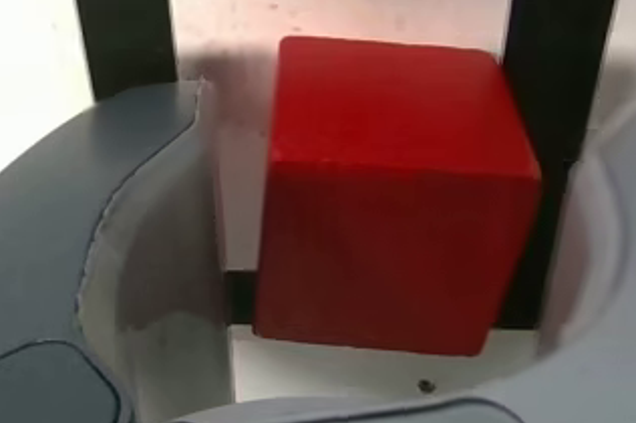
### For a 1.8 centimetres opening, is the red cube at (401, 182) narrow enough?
no

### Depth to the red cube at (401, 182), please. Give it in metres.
About 0.118 metres.

